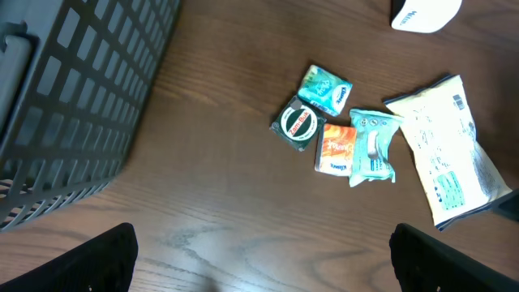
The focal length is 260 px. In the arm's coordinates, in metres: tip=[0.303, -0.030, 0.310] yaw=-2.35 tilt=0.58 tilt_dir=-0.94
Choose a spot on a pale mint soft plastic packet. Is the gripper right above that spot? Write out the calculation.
Pale mint soft plastic packet: pixel (375, 124)
Spot straight below the gripper: (239, 190)
Gap right in the image: about 0.205 m
Gap up in the image: about 0.101 m
Image right, in the arm's axes = (cos(yaw), sin(yaw)) = (cos(-2.35), sin(-2.35)) = (-0.703, -0.711)
Image up, in the arm's axes = (-sin(yaw), cos(yaw)) = (0.711, -0.703)
Move = gap right * image right + gap up * image up = 0.205 * (-0.703, -0.711) + 0.101 * (0.711, -0.703) = (-0.072, -0.217) m
Goal = tip + move = (0.303, -0.030) + (-0.072, -0.217) = (0.231, -0.247) m
Length of the move = sqrt((-0.072)^2 + (-0.217)^2) = 0.229 m
Lined up (within 0.02 m)? 0.229 >= 0.02, so no
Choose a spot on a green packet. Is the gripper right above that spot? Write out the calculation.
Green packet: pixel (300, 122)
Spot straight below the gripper: (239, 190)
Gap right in the image: about 0.090 m
Gap up in the image: about 0.104 m
Image right, in the arm's axes = (cos(yaw), sin(yaw)) = (cos(-2.35), sin(-2.35)) = (-0.703, -0.711)
Image up, in the arm's axes = (-sin(yaw), cos(yaw)) = (0.711, -0.703)
Move = gap right * image right + gap up * image up = 0.090 * (-0.703, -0.711) + 0.104 * (0.711, -0.703) = (0.011, -0.137) m
Goal = tip + move = (0.303, -0.030) + (0.011, -0.137) = (0.314, -0.167) m
Length of the move = sqrt(0.011^2 + (-0.137)^2) = 0.137 m
Lined up (within 0.02 m)? 0.137 >= 0.02, so no
